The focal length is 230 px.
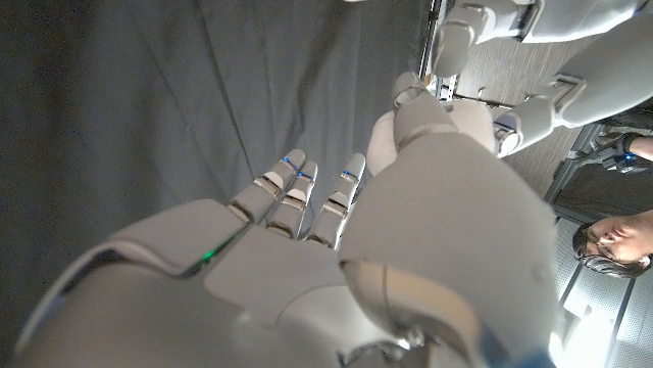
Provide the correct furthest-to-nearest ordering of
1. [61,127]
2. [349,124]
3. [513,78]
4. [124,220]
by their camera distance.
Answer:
[513,78] > [349,124] > [124,220] > [61,127]

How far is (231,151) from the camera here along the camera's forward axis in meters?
0.521

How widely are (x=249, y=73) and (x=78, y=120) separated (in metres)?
0.284

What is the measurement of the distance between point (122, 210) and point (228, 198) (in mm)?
194

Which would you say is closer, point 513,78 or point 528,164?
point 513,78

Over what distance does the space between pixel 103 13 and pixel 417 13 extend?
80.1 cm

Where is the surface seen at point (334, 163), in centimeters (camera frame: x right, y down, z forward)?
(1.2, -9.1, 77.1)

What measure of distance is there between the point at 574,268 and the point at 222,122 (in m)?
2.583

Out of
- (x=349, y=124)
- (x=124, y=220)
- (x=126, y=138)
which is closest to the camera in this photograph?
(x=126, y=138)

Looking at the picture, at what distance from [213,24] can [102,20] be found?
0.151 meters

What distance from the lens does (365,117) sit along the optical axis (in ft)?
2.588

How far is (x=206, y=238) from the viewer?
6.8 centimetres

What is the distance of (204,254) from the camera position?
0.064 m

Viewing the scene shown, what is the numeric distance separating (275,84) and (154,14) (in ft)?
0.754

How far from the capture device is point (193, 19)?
385 mm

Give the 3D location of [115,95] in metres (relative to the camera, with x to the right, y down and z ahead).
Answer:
(-0.343, -0.142, 0.362)

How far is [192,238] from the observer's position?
0.066 metres

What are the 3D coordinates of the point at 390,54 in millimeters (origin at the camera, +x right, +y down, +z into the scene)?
(194, -412, 738)

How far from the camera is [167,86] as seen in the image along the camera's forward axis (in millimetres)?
399

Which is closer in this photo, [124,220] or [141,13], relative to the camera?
[141,13]

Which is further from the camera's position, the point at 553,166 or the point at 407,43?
the point at 553,166

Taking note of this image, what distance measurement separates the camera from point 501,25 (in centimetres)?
13.4

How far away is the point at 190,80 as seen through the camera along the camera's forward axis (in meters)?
0.417
